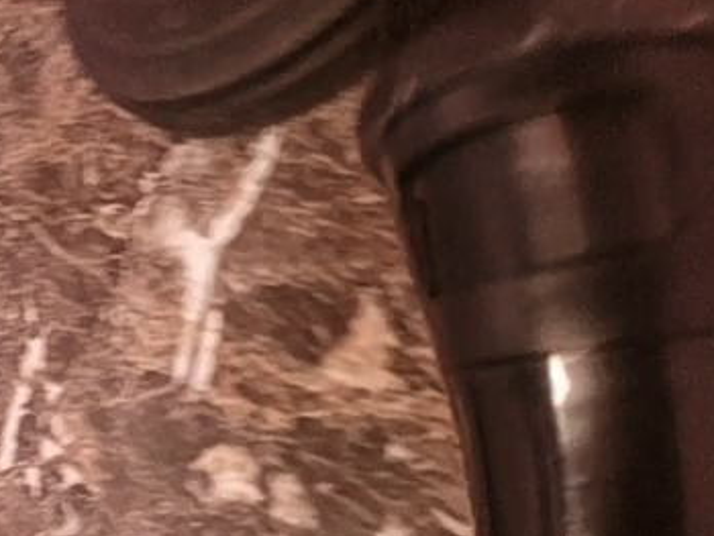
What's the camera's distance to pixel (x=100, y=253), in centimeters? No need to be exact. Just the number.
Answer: 15
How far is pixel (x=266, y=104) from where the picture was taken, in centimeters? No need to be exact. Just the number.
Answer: 12
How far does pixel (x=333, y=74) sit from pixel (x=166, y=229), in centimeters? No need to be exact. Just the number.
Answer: 5
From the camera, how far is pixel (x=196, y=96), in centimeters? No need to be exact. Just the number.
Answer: 12
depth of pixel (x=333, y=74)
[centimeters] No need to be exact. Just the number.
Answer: 12
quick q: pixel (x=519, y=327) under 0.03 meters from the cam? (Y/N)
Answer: N.
